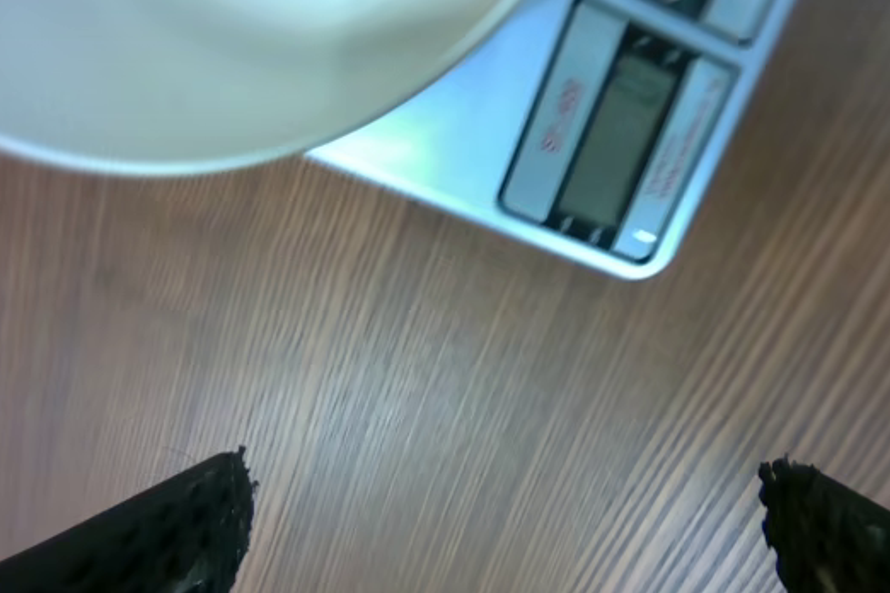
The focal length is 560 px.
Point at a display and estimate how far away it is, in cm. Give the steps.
Pixel: (601, 181)
Edges: (585, 221), (650, 64)
Size in pixels = sqrt((650 - 585)^2 + (221 - 64)^2) = 170 px
Actual size ≈ 5.1 cm
Distance = focal length * actual size / size in pixels = 560 * 5.1 / 170 = 16.8 cm
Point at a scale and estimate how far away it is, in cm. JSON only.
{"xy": [560, 142], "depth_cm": 17.0}
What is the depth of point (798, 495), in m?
0.091
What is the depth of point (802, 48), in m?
0.181
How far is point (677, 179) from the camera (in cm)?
17.7
